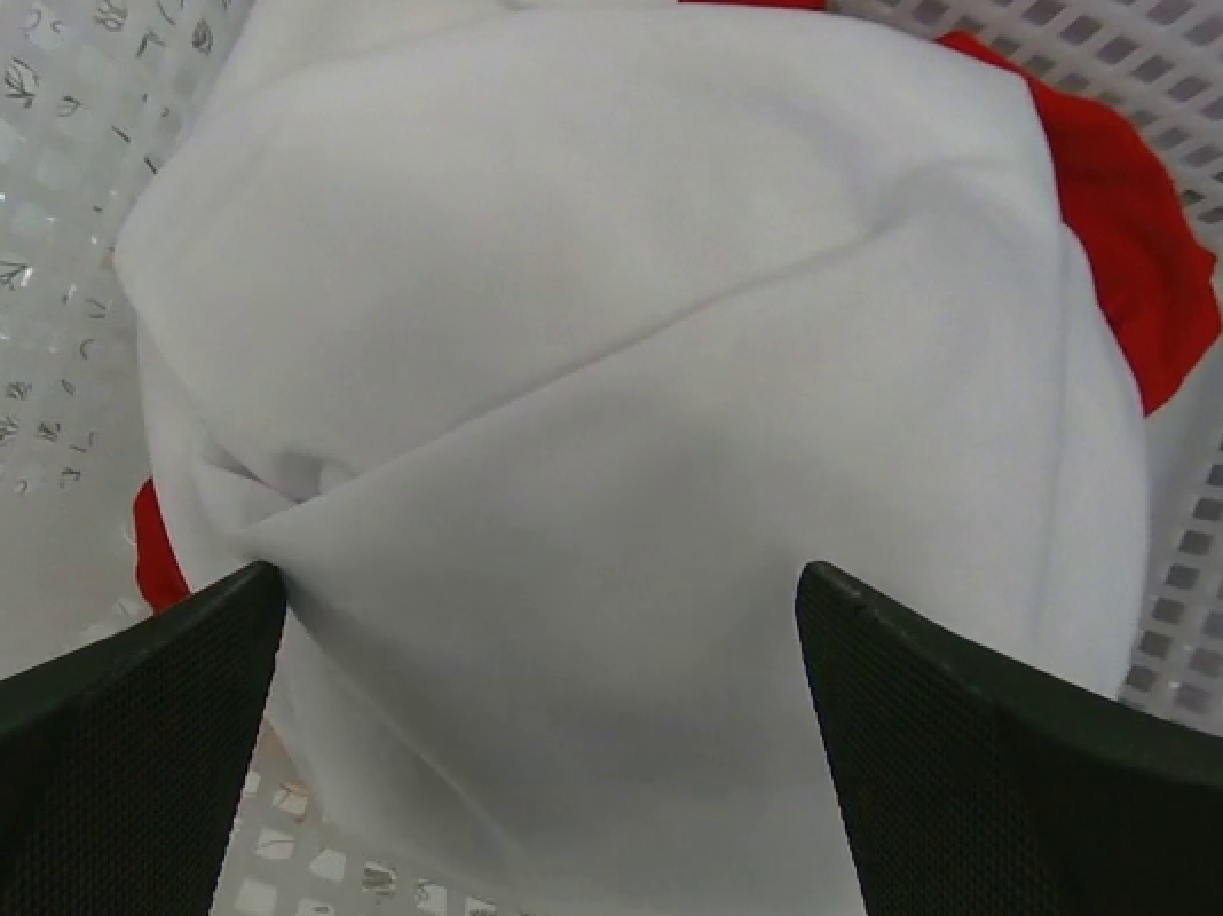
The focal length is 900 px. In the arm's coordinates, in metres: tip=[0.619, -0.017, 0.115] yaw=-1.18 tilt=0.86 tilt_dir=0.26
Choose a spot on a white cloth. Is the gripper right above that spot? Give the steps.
White cloth: pixel (562, 324)
Where the gripper would land: (537, 581)
Gap right in the image: about 0.003 m
Gap up in the image: about 0.042 m
Image right, in the arm's axes = (cos(yaw), sin(yaw)) = (cos(-1.18), sin(-1.18)) = (0.381, -0.925)
Image up, in the arm's axes = (-sin(yaw), cos(yaw)) = (0.925, 0.381)
Move = gap right * image right + gap up * image up = 0.003 * (0.381, -0.925) + 0.042 * (0.925, 0.381) = (0.040, 0.013) m
Goal = tip + move = (0.619, -0.017) + (0.040, 0.013) = (0.659, -0.004) m
Length of the move = sqrt(0.040^2 + 0.013^2) = 0.042 m
Lined up (within 0.02 m)? 0.042 >= 0.02, so no
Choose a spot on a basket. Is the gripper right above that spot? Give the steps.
Basket: pixel (19, 60)
Where the gripper would land: (537, 581)
Gap right in the image: about -0.088 m
Gap up in the image: about 0.088 m
Image right, in the arm's axes = (cos(yaw), sin(yaw)) = (cos(-1.18), sin(-1.18)) = (0.381, -0.925)
Image up, in the arm's axes = (-sin(yaw), cos(yaw)) = (0.925, 0.381)
Move = gap right * image right + gap up * image up = -0.088 * (0.381, -0.925) + 0.088 * (0.925, 0.381) = (0.048, 0.115) m
Goal = tip + move = (0.619, -0.017) + (0.048, 0.115) = (0.667, 0.098) m
Length of the move = sqrt(0.048^2 + 0.115^2) = 0.125 m
Lined up (within 0.02 m)? 0.125 >= 0.02, so no
